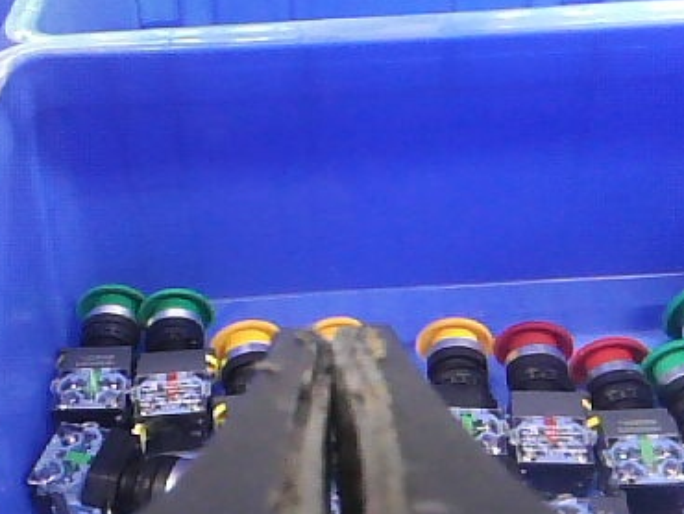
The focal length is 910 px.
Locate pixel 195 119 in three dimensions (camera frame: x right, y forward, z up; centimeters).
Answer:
(-7.0, 42.9, 6.6)

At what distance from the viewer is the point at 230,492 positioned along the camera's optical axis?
0.256 ft

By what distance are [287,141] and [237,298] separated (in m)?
0.104

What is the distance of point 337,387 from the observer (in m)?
0.108

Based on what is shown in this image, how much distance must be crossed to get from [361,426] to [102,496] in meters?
0.319

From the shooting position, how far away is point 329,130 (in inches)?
17.29

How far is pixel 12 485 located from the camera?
1.225 ft

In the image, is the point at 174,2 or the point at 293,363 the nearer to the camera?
the point at 293,363

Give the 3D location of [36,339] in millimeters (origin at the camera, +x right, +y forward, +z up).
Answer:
(-137, 412, -37)

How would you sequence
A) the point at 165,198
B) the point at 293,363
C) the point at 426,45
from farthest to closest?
the point at 165,198 > the point at 426,45 > the point at 293,363

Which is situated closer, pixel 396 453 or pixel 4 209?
pixel 396 453

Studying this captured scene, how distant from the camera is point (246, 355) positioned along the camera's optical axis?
435 millimetres

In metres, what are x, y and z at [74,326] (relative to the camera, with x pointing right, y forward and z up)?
(-0.134, 0.460, -0.034)

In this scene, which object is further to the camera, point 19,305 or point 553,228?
point 553,228

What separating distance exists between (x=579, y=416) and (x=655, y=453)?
0.110 ft

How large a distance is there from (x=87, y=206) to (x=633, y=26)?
276 millimetres

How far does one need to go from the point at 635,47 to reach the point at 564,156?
0.211 ft

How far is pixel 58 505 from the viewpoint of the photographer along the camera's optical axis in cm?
38.9

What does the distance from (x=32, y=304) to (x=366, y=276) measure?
0.177 m

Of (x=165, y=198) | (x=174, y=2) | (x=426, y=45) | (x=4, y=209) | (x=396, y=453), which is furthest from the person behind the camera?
(x=174, y=2)

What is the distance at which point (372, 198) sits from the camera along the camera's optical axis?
1.534ft

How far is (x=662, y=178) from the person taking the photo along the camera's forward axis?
0.475 meters

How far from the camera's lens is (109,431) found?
403 millimetres
